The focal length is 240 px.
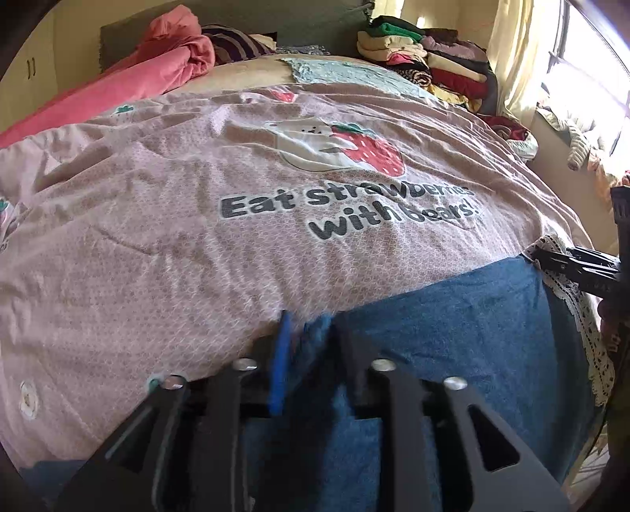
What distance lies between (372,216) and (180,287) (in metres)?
0.136

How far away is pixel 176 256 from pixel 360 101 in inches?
16.76

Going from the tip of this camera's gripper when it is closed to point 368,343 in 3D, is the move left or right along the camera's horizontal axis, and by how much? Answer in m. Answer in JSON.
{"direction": "right", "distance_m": 0.022}

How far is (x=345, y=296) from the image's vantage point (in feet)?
0.434

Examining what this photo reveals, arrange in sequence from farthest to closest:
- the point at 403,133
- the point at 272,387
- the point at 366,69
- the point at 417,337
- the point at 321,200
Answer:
1. the point at 366,69
2. the point at 403,133
3. the point at 321,200
4. the point at 417,337
5. the point at 272,387

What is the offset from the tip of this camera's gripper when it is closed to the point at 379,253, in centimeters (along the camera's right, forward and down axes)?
(4.3, 2.1, -3.9)

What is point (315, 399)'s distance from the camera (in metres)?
0.086

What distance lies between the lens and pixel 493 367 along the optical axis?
0.098m

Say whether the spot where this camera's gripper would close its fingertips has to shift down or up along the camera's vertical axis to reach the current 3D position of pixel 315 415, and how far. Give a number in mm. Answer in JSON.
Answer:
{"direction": "down", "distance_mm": 28}

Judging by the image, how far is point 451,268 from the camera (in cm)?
15.1

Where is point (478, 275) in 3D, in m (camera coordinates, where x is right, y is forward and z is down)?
(0.116, 0.140, 0.011)

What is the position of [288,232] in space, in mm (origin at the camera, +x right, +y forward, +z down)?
(-16, 155, -17)

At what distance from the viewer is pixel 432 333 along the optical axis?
0.368ft

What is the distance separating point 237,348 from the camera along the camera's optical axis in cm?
11.0

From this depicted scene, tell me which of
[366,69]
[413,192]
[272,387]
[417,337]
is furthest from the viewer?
[366,69]

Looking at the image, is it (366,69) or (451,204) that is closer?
(451,204)

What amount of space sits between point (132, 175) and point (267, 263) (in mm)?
170

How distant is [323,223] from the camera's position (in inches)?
6.41

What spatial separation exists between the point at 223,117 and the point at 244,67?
2.500 ft

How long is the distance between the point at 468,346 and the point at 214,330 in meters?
0.138

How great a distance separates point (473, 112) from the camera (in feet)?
3.952

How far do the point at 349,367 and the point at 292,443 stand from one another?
41mm

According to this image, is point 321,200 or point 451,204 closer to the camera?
point 321,200

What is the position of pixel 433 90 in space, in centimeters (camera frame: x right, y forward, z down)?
(77.1, 111.8, -107.2)

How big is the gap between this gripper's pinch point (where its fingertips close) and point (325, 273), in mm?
29

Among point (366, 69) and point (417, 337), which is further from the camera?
point (366, 69)

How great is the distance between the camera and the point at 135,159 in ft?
0.612
